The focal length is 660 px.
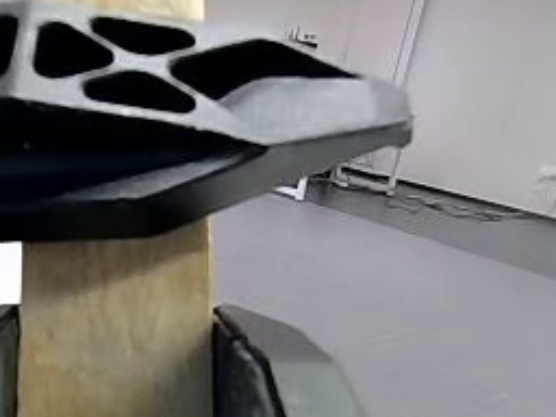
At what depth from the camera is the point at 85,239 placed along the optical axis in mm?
83

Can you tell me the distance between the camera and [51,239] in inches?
3.19

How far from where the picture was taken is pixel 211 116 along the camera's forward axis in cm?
8.3

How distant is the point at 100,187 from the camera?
0.078 meters

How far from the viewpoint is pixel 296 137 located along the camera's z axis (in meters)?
0.098

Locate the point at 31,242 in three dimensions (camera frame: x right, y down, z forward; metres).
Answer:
(-0.032, 0.004, 0.083)

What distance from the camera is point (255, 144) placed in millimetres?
85

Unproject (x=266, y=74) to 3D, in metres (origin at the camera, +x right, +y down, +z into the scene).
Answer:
(-0.002, -0.020, 0.107)

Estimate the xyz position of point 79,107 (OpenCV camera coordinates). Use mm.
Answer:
(-23, -12, 76)

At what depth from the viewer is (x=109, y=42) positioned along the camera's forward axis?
0.097 metres

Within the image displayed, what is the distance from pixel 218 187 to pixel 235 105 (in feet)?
0.066

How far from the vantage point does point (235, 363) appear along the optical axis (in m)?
0.083

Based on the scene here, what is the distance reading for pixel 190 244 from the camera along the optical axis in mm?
92
